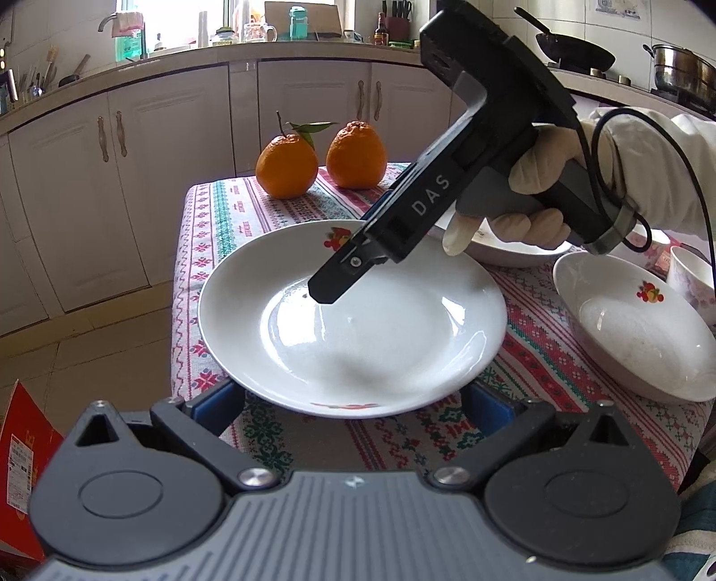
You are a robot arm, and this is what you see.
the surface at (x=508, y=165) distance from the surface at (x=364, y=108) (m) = 1.025
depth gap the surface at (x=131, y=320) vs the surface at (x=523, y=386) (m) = 0.852
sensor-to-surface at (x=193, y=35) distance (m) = 0.916
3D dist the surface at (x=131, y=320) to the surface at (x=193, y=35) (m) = 1.179
